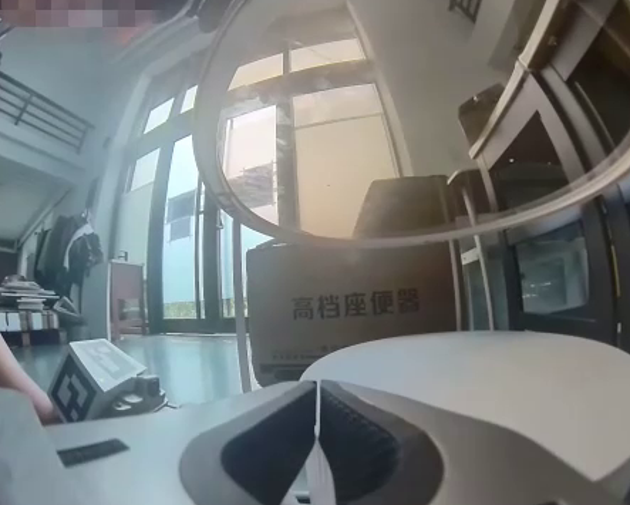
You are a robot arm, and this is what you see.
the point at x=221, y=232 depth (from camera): 2.0 meters
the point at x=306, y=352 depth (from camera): 0.6 meters
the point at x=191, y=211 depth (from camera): 2.1 meters
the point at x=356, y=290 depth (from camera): 0.6 meters
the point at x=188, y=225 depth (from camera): 2.1 meters
